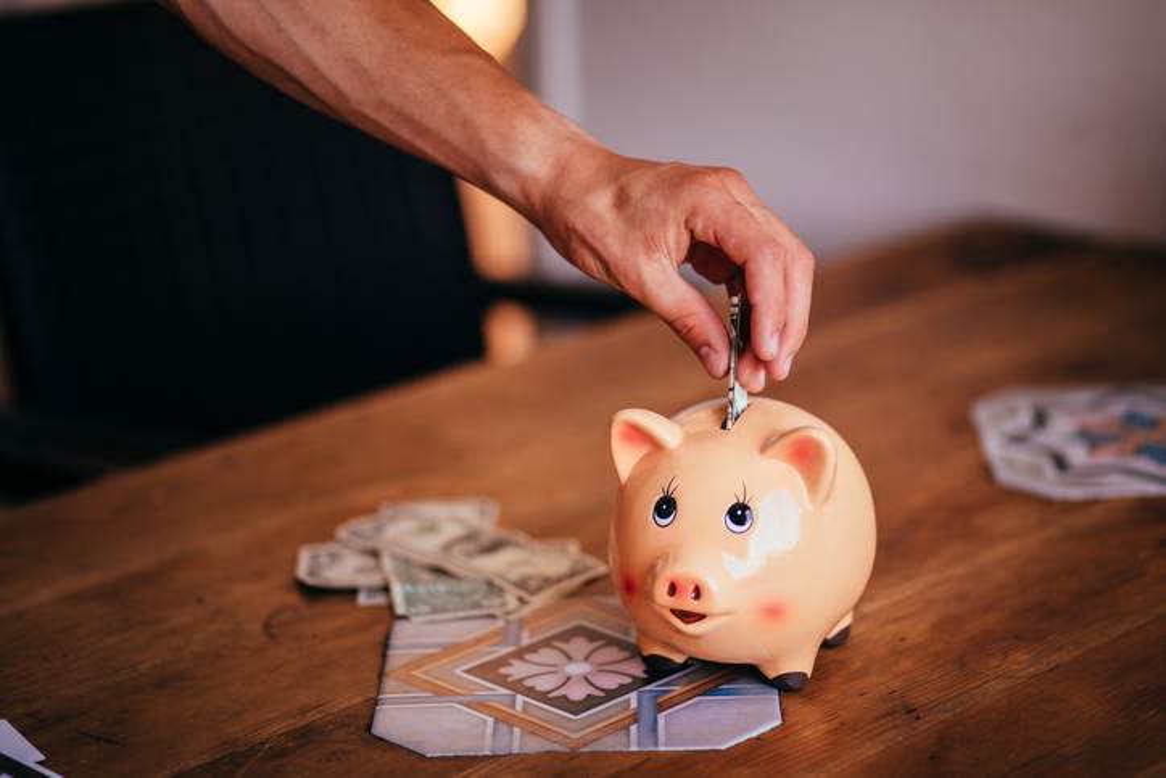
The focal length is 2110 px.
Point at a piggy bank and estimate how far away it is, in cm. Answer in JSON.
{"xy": [738, 537], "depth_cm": 101.2}
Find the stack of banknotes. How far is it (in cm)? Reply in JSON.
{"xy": [445, 562], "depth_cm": 121.3}
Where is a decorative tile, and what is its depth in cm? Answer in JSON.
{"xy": [556, 688], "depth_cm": 108.1}
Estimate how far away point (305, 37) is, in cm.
116.5
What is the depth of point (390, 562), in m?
1.220
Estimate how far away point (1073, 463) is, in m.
1.345
